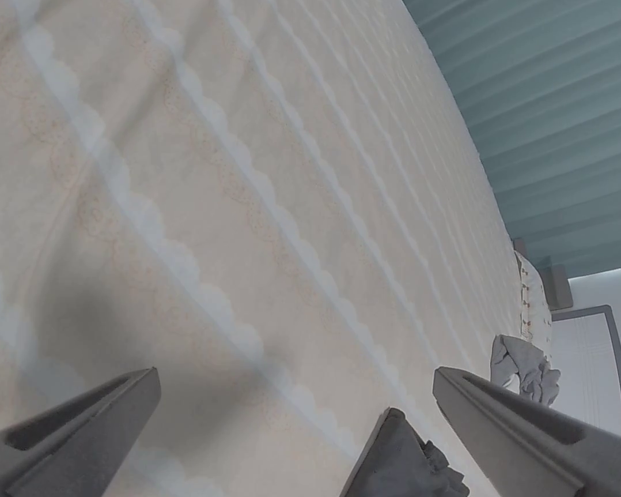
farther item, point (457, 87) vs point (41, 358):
point (457, 87)
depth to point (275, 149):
20.5cm
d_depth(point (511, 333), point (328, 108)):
55.4cm
